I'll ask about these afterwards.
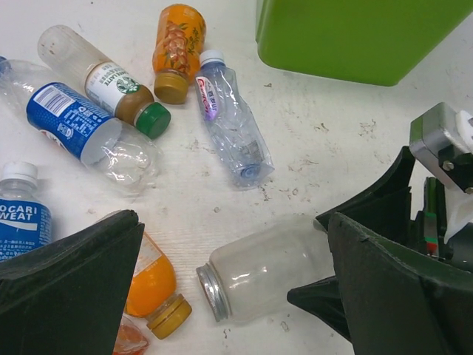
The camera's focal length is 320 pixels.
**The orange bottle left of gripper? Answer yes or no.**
yes

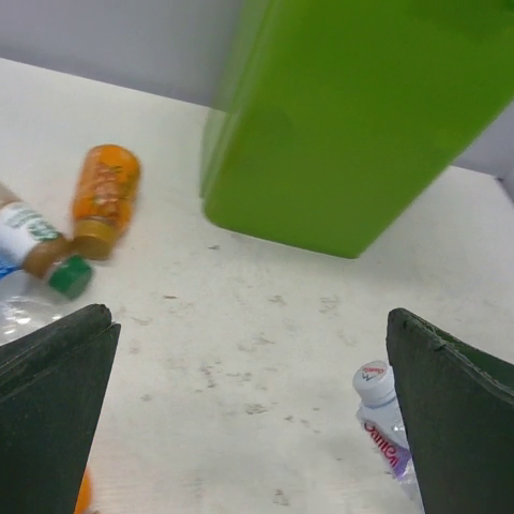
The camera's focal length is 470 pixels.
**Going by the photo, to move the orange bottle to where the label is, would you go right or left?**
left

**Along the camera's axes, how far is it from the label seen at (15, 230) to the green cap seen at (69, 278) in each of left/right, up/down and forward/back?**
right 0.044 m, down 0.041 m, forward 0.006 m

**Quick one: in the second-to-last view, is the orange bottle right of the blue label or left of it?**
right

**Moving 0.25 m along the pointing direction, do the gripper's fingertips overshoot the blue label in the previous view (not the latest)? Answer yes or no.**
yes

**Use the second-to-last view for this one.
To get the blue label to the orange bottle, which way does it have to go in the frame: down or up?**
up

